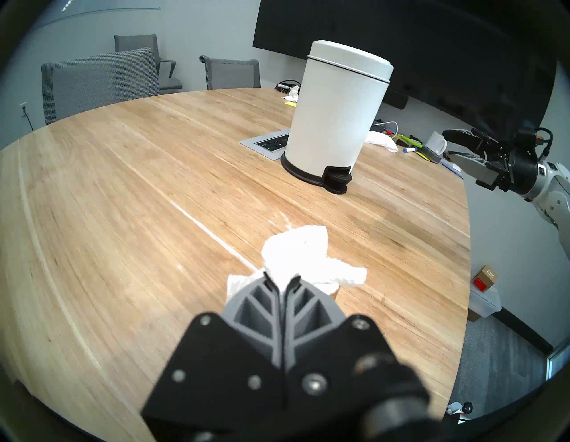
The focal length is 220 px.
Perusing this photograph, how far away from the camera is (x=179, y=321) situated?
21.2 centimetres

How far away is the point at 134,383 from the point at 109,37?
2704 mm

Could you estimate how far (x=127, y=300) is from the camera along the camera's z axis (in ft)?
0.697

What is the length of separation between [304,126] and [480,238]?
137.6 cm

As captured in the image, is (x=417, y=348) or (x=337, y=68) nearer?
(x=417, y=348)

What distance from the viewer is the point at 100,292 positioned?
20.9cm

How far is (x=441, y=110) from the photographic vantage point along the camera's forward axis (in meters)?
0.899

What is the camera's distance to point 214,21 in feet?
4.822

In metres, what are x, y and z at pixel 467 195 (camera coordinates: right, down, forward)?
(1.036, -0.133, 1.086)

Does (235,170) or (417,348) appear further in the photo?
(235,170)

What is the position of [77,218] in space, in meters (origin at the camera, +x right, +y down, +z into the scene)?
(-0.302, -0.001, 0.269)

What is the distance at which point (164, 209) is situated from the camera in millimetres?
325

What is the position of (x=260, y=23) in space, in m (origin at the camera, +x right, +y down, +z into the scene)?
(-0.146, -1.229, 1.182)

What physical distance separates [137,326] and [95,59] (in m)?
0.916

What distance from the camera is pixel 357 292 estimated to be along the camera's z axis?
0.291 metres

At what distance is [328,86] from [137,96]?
0.777 metres

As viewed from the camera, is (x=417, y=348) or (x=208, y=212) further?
(x=208, y=212)

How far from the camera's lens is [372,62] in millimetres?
326

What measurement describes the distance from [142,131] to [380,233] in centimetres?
60.7

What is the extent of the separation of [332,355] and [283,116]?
2.968ft

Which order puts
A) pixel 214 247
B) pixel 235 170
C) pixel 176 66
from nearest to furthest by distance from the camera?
pixel 214 247
pixel 235 170
pixel 176 66

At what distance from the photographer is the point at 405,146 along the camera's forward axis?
0.934 m

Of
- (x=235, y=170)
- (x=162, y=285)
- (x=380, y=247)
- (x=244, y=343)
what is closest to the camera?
(x=244, y=343)
